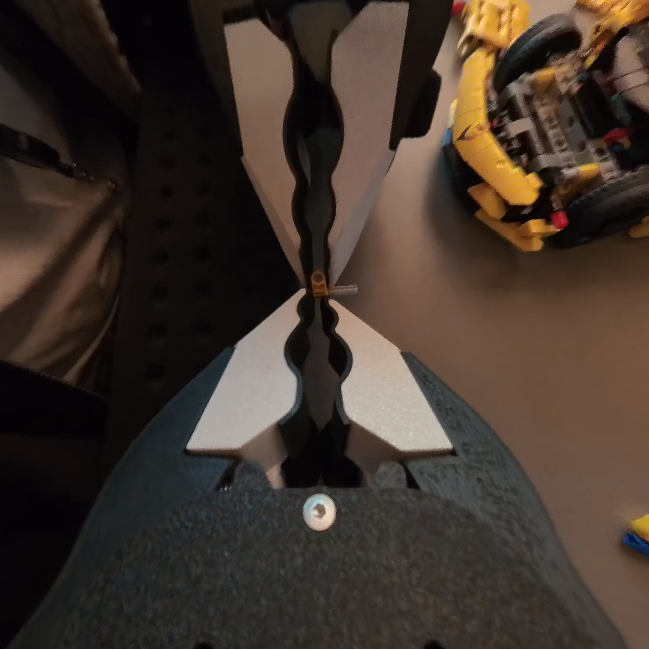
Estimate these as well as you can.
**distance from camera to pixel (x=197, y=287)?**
~148 millimeters

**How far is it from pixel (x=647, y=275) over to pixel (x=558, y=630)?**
~202 millimeters

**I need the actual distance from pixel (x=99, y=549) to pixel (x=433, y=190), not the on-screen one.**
~210 millimeters

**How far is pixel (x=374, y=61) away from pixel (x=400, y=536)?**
~136 millimeters

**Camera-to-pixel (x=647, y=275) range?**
~154 millimeters

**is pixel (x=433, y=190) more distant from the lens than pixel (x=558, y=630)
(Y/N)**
Y

